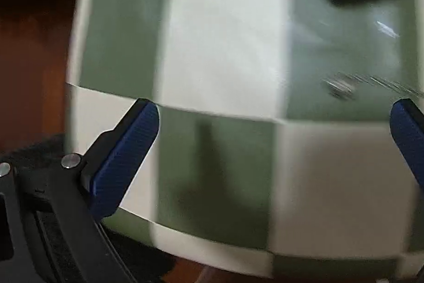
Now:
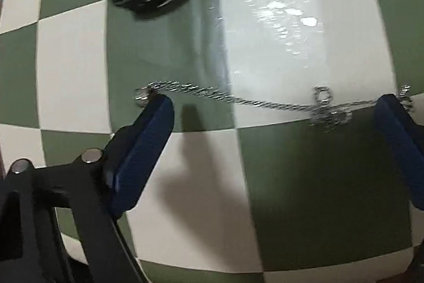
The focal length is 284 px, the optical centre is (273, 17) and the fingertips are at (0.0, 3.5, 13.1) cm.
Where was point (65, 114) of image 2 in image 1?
[209, 90]
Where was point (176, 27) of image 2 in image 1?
[371, 21]
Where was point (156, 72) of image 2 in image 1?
[349, 62]
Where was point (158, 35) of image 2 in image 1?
[353, 25]
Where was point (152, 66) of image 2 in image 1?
[344, 55]
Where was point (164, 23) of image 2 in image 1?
[359, 14]
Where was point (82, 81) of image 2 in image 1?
[245, 58]
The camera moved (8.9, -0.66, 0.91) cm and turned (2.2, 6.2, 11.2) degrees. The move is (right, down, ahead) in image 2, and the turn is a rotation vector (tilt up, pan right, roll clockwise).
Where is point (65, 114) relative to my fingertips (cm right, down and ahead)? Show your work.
In image 1: (209, 90)
Lens distortion: too large to triangulate
Estimated depth ≈ 13.6 cm
Right of the camera ≈ -13.1 cm
Down from the camera ≈ 6.1 cm
Offset = (right, down, depth) − fingertips = (-13.1, 6.1, 13.6) − (0.0, 3.5, 13.1) = (-13.1, 2.6, 0.5) cm
If I closed now, would that point be between the fingertips? no
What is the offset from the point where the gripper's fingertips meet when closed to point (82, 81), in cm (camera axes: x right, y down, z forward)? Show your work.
In image 1: (245, 58)
Lens distortion: too large to triangulate
Estimated depth ≈ 14.0 cm
Right of the camera ≈ -11.5 cm
Down from the camera ≈ 3.9 cm
Offset = (right, down, depth) − fingertips = (-11.5, 3.9, 14.0) − (0.0, 3.5, 13.1) = (-11.5, 0.4, 0.9) cm
If I closed now, would that point be between the fingertips? no
